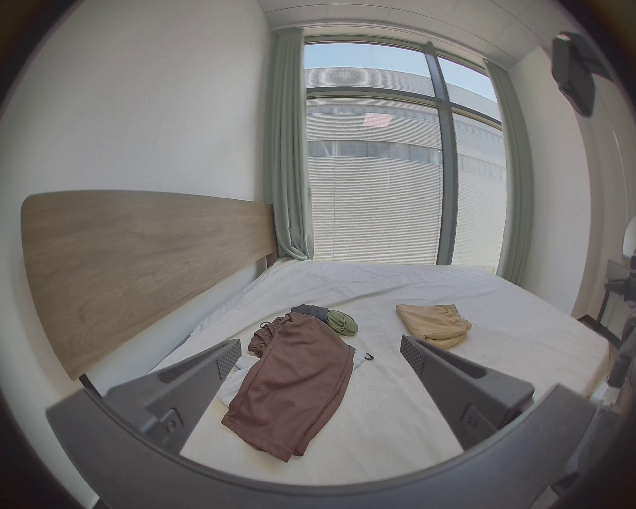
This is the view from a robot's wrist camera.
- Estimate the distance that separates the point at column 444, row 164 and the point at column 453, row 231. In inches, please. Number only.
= 26
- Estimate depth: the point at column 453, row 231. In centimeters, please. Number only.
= 135
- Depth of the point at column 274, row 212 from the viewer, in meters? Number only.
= 1.36
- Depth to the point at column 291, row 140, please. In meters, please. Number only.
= 1.25
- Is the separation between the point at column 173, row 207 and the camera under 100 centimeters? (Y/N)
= Y
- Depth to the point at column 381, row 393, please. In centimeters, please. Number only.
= 33
